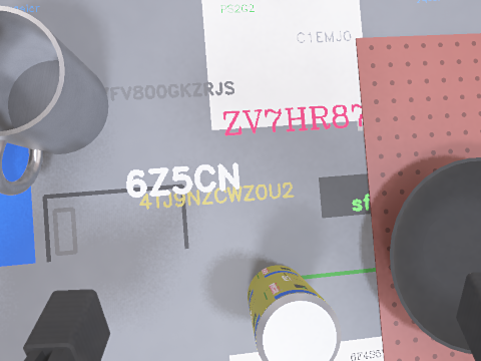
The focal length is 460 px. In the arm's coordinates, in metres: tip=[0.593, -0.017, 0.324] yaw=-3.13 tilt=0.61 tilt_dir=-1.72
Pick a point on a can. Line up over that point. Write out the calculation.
Can: pixel (291, 318)
Where the gripper would land, going straight down: (242, 227)
Gap right in the image: about 0.023 m
Gap up in the image: about -0.048 m
Image right, in the arm's axes = (cos(yaw), sin(yaw)) = (cos(-3.13), sin(-3.13)) = (-1.000, -0.012)
Image up, in the arm's axes = (-sin(yaw), cos(yaw)) = (0.012, -1.000)
Move = gap right * image right + gap up * image up = 0.023 * (-1.000, -0.012) + (-0.048) * (0.012, -1.000) = (-0.024, 0.048) m
Goal = tip + move = (0.593, -0.017) + (-0.024, 0.048) = (0.569, 0.031) m
Distance to move = sqrt((-0.024)^2 + 0.048^2) = 0.054 m
Lined up to begin with (within 0.02 m)? 0.054 >= 0.02, so no
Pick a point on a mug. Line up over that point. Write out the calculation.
Mug: pixel (24, 89)
Where the gripper would land, going straight down: (242, 227)
Gap right in the image: about -0.179 m
Gap up in the image: about 0.125 m
Image right, in the arm's axes = (cos(yaw), sin(yaw)) = (cos(-3.13), sin(-3.13)) = (-1.000, -0.012)
Image up, in the arm's axes = (-sin(yaw), cos(yaw)) = (0.012, -1.000)
Move = gap right * image right + gap up * image up = -0.179 * (-1.000, -0.012) + 0.125 * (0.012, -1.000) = (0.180, -0.123) m
Goal = tip + move = (0.593, -0.017) + (0.180, -0.123) = (0.773, -0.140) m
Distance to move = sqrt(0.180^2 + (-0.123)^2) = 0.218 m
Lined up to begin with (within 0.02 m)? 0.218 >= 0.02, so no
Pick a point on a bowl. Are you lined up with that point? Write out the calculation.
Bowl: pixel (478, 236)
Where the gripper would land, going straight down: (242, 227)
Gap right in the image: about 0.219 m
Gap up in the image: about -0.019 m
Image right, in the arm's axes = (cos(yaw), sin(yaw)) = (cos(-3.13), sin(-3.13)) = (-1.000, -0.012)
Image up, in the arm's axes = (-sin(yaw), cos(yaw)) = (0.012, -1.000)
Move = gap right * image right + gap up * image up = 0.219 * (-1.000, -0.012) + (-0.019) * (0.012, -1.000) = (-0.219, 0.016) m
Goal = tip + move = (0.593, -0.017) + (-0.219, 0.016) = (0.374, -0.001) m
Distance to move = sqrt((-0.219)^2 + 0.016^2) = 0.220 m
Lined up (within 0.02 m)? 0.220 >= 0.02, so no
